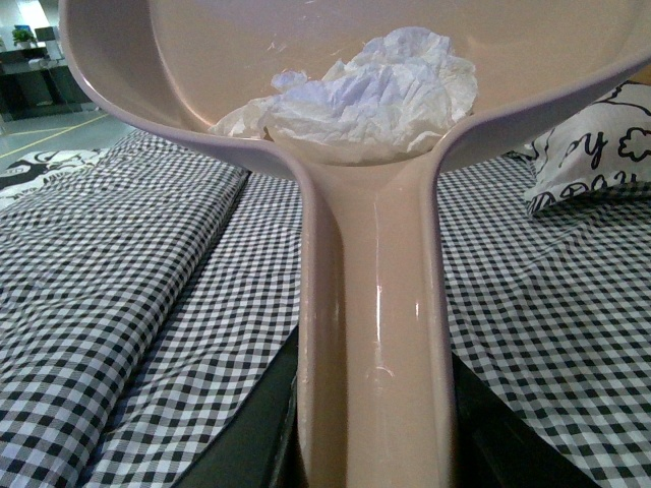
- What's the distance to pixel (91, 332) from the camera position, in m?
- Pixel (91, 332) sits about 0.484m away.
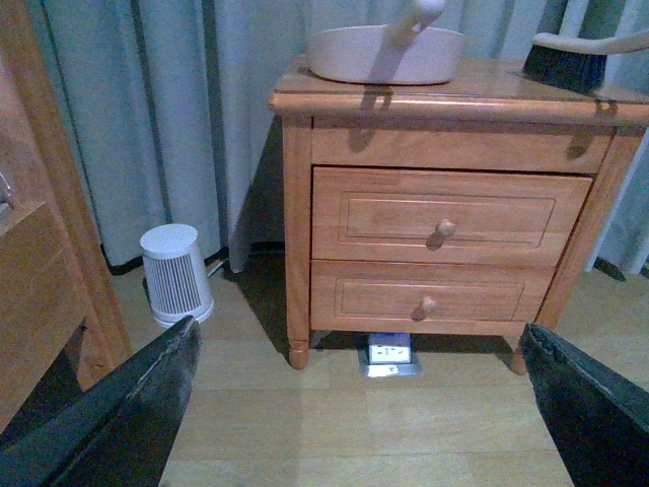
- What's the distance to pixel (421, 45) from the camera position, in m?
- Pixel (421, 45) sits about 0.490m away.
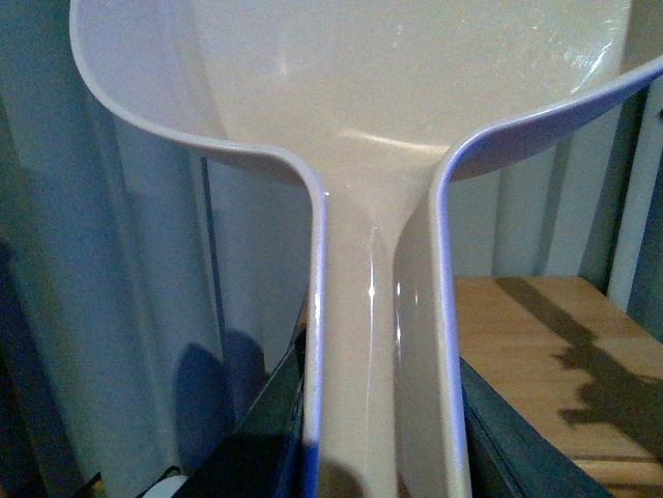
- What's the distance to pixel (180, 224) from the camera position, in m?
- Pixel (180, 224) sits about 0.669m away.
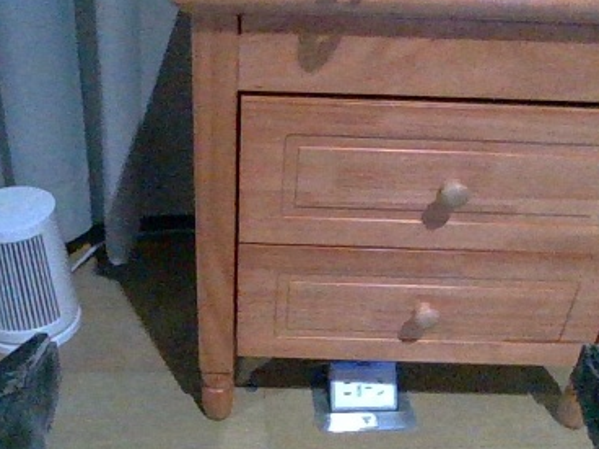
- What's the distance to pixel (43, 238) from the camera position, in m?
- Pixel (43, 238) sits about 0.766m away.
